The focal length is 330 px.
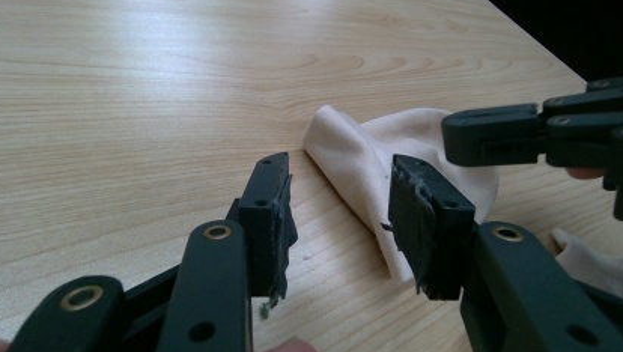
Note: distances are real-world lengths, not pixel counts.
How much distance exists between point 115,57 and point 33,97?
4.2 cm

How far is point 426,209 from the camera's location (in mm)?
78

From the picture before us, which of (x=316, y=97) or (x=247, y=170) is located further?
(x=316, y=97)

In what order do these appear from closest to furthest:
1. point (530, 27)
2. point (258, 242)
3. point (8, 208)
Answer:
point (258, 242) → point (8, 208) → point (530, 27)

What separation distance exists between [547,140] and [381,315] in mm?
98

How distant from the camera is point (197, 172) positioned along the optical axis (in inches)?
5.38

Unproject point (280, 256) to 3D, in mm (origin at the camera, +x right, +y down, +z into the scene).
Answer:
(-8, 20, 83)

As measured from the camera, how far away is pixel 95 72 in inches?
5.83

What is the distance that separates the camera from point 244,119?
0.165 meters

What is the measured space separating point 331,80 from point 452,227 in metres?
0.162

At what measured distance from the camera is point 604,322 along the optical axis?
0.048 meters

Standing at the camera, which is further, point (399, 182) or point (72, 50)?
point (72, 50)

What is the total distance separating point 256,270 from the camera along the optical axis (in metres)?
0.078

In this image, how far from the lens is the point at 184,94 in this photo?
0.527 ft

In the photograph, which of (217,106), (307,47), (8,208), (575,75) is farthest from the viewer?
(575,75)

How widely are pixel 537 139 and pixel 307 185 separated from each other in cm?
10.0

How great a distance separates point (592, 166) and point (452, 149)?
51 millimetres

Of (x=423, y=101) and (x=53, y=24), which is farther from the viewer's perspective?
(x=423, y=101)

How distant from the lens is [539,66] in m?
0.409

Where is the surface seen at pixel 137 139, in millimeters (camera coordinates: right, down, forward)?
(-73, -15, 135)

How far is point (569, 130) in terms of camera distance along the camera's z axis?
125mm

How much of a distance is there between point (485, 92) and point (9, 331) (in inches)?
13.37

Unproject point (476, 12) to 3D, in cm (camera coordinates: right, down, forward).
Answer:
(23.0, -22.8, 45.5)
